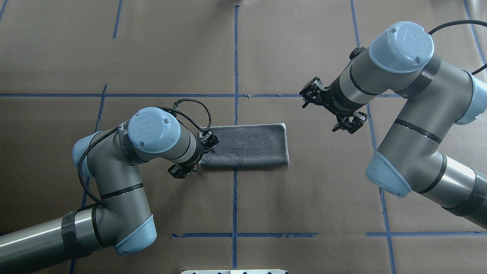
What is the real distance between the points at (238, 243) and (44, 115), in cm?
67.1
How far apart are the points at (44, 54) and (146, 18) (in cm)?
34.1
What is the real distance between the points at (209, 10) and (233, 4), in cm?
8.4
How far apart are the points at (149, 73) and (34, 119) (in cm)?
35.2
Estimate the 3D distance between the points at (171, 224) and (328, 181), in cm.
43.4
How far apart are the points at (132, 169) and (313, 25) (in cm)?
75.9
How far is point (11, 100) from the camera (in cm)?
88.8
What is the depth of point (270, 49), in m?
0.955
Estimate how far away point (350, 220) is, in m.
0.771
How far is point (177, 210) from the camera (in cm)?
77.8
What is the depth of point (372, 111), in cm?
88.3
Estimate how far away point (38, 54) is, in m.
0.940
